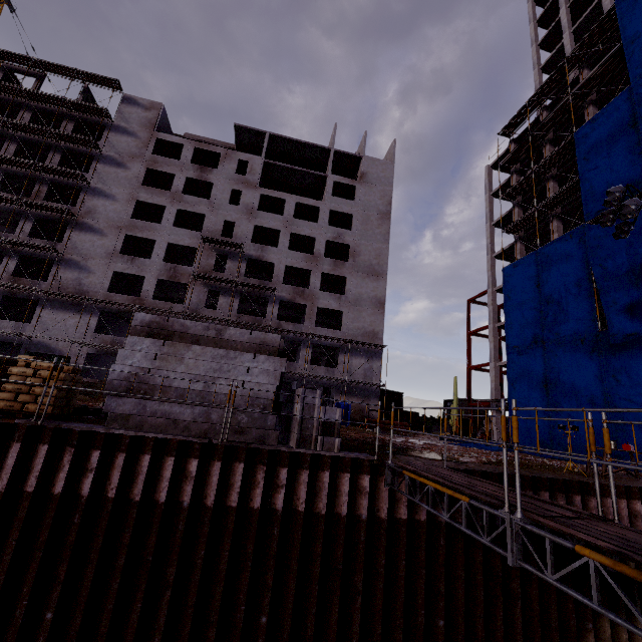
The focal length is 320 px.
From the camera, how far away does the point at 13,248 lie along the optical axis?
29.3 m

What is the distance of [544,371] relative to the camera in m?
24.0

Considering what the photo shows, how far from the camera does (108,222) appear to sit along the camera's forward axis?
105 ft

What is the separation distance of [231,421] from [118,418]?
2588 millimetres

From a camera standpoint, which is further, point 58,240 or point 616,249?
point 58,240

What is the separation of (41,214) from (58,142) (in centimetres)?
810

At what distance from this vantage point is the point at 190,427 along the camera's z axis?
25.8ft

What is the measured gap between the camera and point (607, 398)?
19.4 metres

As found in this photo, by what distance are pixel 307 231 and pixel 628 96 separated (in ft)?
87.8

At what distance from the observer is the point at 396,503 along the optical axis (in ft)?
25.7

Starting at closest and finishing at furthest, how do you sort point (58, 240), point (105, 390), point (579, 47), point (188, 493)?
point (188, 493), point (105, 390), point (579, 47), point (58, 240)

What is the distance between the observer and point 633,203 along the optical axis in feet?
41.4

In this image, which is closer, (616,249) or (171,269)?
(616,249)

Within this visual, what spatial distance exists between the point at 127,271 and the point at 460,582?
3398cm

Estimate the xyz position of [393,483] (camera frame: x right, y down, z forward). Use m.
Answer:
(1.68, 3.73, 7.39)

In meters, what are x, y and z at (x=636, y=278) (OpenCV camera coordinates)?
(18.38, -2.48, 18.70)

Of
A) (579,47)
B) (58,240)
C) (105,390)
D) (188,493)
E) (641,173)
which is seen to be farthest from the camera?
(58,240)

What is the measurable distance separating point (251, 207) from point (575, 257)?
97.7 ft

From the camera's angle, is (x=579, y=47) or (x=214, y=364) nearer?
(x=214, y=364)

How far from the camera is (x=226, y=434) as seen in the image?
7.73 m

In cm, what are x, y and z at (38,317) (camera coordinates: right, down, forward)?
(-2491, -31, 2831)

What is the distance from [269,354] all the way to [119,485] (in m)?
4.49

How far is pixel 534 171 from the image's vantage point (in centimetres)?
2895
